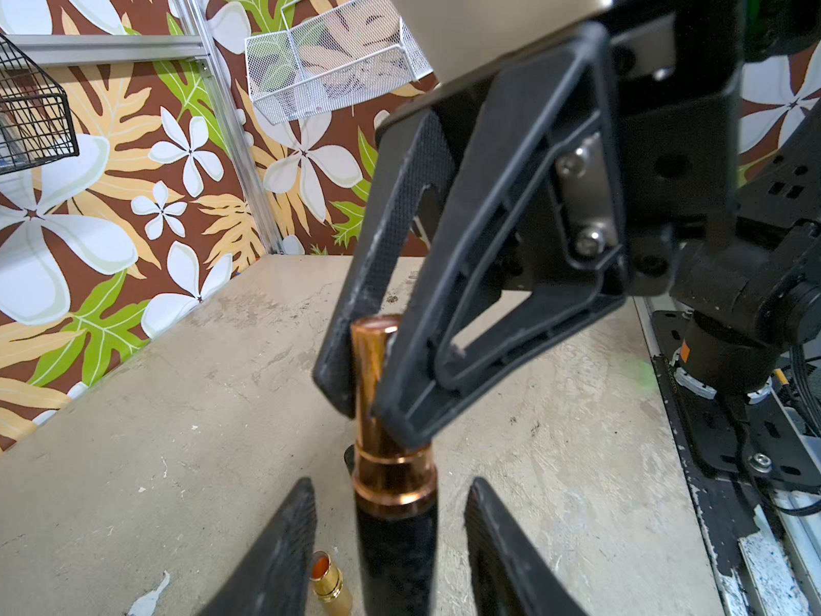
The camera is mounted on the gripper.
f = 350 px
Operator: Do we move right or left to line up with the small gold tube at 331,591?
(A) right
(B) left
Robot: (B) left
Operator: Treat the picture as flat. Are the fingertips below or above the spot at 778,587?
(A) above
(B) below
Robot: (A) above
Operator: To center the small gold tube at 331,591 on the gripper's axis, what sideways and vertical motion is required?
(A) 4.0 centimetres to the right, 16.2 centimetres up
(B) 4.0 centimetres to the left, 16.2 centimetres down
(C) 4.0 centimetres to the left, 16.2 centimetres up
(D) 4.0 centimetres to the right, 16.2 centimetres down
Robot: (B) 4.0 centimetres to the left, 16.2 centimetres down
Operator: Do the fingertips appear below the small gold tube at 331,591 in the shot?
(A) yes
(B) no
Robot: (B) no
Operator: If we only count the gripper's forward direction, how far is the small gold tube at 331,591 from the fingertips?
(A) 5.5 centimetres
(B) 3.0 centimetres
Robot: (A) 5.5 centimetres
